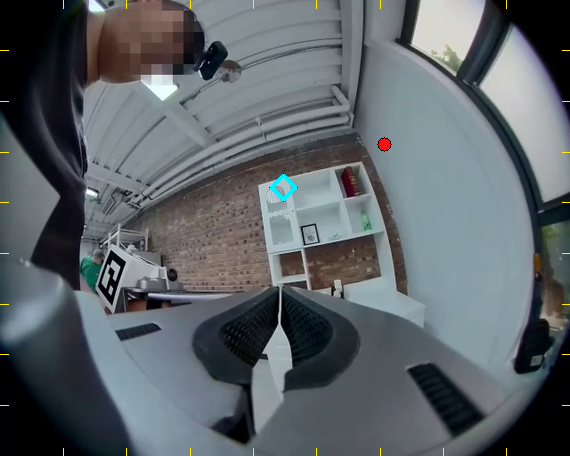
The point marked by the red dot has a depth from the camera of 3.4ft.
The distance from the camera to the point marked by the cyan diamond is 3.9ft.
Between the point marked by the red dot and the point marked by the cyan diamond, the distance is 3.7ft.
